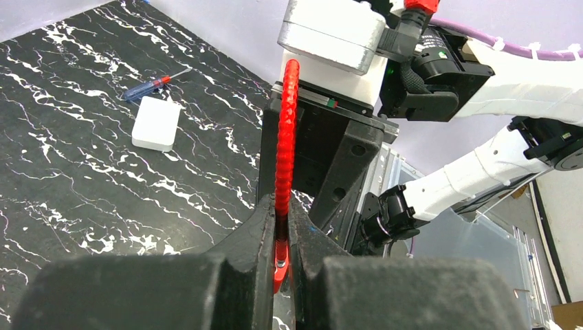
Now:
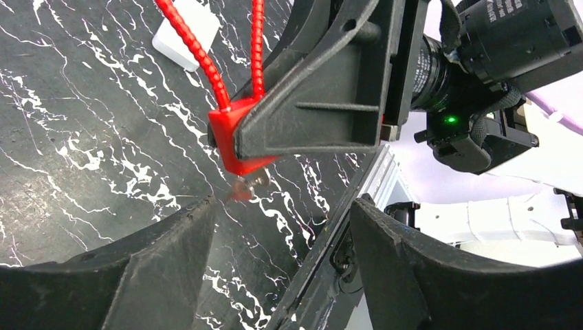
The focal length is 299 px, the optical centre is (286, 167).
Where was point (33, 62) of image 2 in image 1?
[51, 190]
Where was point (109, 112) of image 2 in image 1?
[111, 204]
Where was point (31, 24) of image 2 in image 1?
[44, 165]
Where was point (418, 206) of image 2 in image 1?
[404, 187]
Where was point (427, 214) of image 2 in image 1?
[415, 191]
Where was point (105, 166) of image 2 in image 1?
[117, 245]
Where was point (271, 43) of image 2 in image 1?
[233, 103]
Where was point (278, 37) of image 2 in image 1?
[237, 95]
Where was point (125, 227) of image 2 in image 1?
hidden
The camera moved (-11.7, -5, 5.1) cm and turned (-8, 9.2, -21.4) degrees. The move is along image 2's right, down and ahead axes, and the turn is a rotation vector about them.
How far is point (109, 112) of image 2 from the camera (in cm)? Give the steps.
Same point in image 1: (111, 204)
Lens distortion: small
Corrected for the turn = (111, 204) rotated by (8, -9.2, 21.4) degrees = (45, 80)
Parallax in x = 45 − 109 = -64 px
Pixels from centre = 45 − 286 = -241 px
Depth = (focal length × move right − pixels from centre × move ahead) ÷ parallax = (299 × (-11.7) − (-241) × 5.1) ÷ (-64) = (-3498.3 − (-1229.1)) ÷ (-64) = -2269.2 ÷ (-64) = 35.5 cm
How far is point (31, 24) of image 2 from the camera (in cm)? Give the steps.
Same point in image 1: (44, 165)
Lens distortion: small
Corrected for the turn = (44, 165) rotated by (8, -9.2, 21.4) degrees = (-28, 3)
Parallax in x = -28 − 31 = -59 px
Pixels from centre = -28 − 286 = -314 px
Depth = (focal length × move right − pixels from centre × move ahead) ÷ parallax = (299 × (-11.7) − (-314) × 5.1) ÷ (-59) = (-3498.3 − (-1601.4)) ÷ (-59) = -1896.9 ÷ (-59) = 32.2 cm
